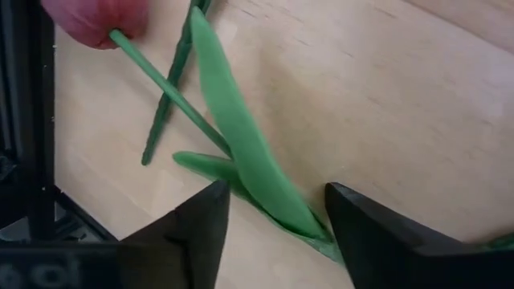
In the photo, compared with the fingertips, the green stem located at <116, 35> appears higher.
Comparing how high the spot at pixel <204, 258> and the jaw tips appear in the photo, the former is lower.
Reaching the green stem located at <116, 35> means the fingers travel 0.063 m to the left, 0.061 m up and 0.008 m forward.
